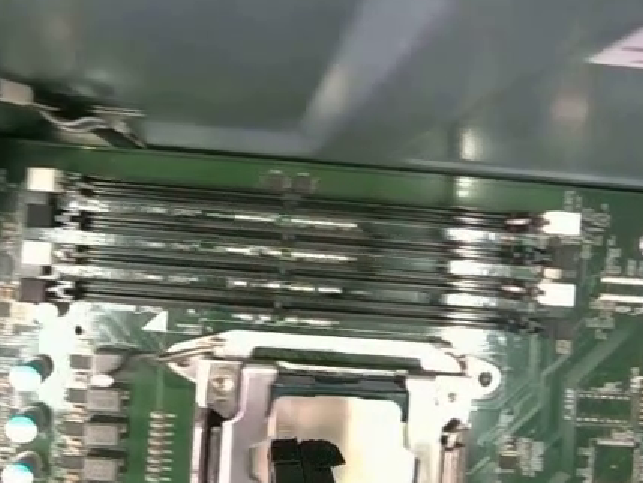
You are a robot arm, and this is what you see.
Question: Could you estimate how far the surface at (600, 252) is from the camera, in centimetres? Digits only.
Answer: 19.9

Question: Depth of the surface at (463, 480) minus depth of the surface at (213, 39), in centimetres? Digits only.
Answer: 9.0

Question: Where along the depth axis is the cpu cover @ (239, 398), counting from the camera, in centimetres? Digits only.
Answer: 17.6

